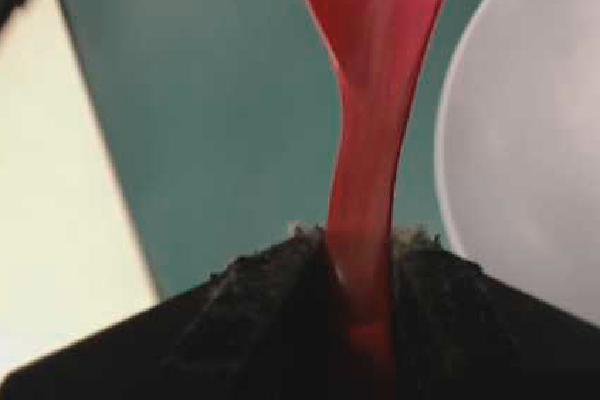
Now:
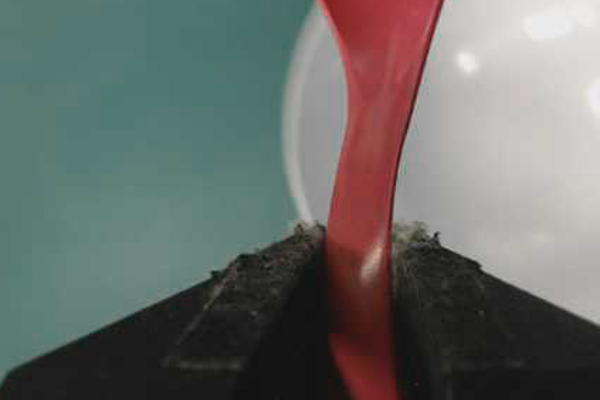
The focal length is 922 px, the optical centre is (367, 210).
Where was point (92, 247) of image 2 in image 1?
hidden
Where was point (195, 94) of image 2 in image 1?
hidden
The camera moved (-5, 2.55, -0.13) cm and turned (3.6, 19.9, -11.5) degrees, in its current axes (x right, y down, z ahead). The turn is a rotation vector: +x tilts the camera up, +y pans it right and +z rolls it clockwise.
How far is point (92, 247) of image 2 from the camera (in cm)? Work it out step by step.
In image 1: hidden, so can't triangulate
Depth ≈ 41.7 cm
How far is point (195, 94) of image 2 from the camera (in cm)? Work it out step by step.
In image 1: hidden, so can't triangulate
Depth ≈ 41.1 cm
